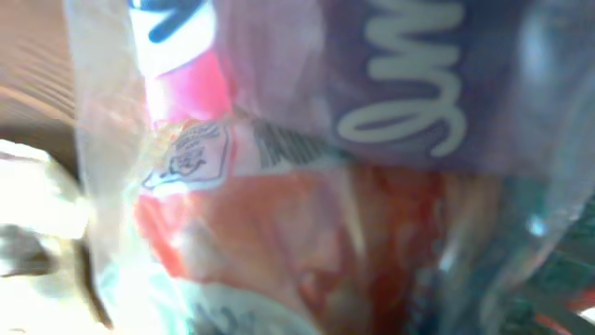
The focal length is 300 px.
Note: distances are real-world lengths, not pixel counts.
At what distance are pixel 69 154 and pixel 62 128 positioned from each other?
0.083 ft

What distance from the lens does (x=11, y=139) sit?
0.284 meters

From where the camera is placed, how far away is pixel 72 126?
0.284 meters

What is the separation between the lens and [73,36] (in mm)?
276

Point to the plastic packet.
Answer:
(307, 186)

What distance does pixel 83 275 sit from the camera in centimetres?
28.7

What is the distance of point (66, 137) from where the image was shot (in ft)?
0.935

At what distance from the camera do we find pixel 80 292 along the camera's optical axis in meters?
0.270

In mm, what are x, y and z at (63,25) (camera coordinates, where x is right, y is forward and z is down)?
(-217, 275, -131)

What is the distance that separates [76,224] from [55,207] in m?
0.034

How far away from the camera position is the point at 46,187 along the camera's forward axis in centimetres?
25.4

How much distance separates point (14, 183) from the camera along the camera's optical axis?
250 mm

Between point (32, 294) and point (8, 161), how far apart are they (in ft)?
0.375

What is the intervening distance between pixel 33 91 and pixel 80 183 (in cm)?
9.6

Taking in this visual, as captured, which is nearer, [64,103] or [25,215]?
[25,215]

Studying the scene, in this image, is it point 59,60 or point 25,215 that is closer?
point 25,215

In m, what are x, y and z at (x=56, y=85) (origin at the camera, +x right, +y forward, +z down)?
(-0.228, 0.280, -0.077)
